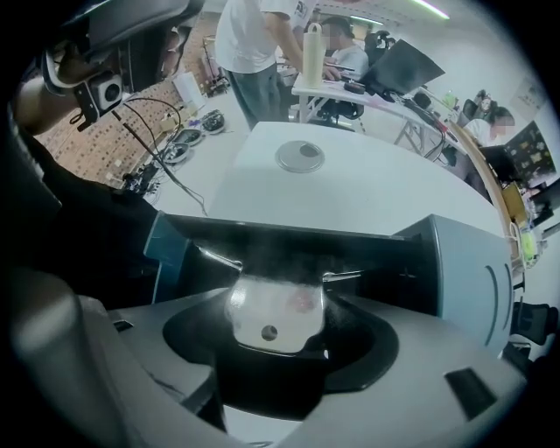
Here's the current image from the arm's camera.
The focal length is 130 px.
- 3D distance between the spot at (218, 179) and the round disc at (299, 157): 1.324 meters
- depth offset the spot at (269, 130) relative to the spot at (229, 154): -1.179 meters
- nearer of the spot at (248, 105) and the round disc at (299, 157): the round disc at (299, 157)
